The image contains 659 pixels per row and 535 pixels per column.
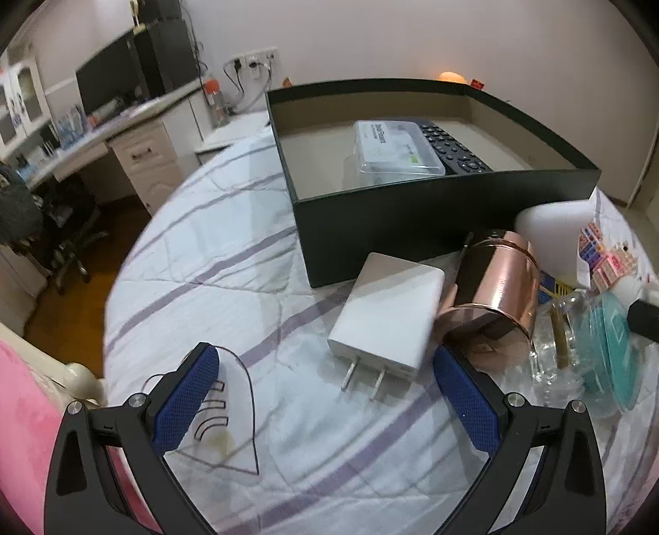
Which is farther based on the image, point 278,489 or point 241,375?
point 241,375

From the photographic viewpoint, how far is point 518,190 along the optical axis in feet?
0.389

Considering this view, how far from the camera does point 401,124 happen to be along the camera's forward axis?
0.637 ft

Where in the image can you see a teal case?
(611, 334)

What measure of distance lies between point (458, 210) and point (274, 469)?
14.7 centimetres

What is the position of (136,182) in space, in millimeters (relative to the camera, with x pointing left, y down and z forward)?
(845, -378, 870)

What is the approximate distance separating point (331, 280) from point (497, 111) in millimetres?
313

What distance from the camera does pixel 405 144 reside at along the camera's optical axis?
0.171m

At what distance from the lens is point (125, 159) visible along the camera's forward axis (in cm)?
77.0

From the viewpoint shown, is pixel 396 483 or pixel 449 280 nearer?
pixel 396 483

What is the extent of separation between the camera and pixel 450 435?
84 millimetres

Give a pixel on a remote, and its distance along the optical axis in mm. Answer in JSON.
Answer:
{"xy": [455, 150], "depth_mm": 197}

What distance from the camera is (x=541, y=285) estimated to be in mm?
111

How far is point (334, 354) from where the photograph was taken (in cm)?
11.1

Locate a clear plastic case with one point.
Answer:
(394,150)

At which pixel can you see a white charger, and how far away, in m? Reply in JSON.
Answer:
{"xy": [387, 317], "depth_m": 0.102}

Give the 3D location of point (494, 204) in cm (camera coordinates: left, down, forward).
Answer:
(-9.4, -3.6, 12.3)

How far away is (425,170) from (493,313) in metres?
0.108

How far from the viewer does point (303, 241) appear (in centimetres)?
11.3

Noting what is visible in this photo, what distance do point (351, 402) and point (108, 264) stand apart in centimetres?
172.2

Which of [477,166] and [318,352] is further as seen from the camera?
[477,166]

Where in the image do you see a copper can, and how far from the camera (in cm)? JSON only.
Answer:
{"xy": [491, 287], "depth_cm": 8.6}

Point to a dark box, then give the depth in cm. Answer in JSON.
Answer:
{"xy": [415, 203], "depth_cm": 11.0}
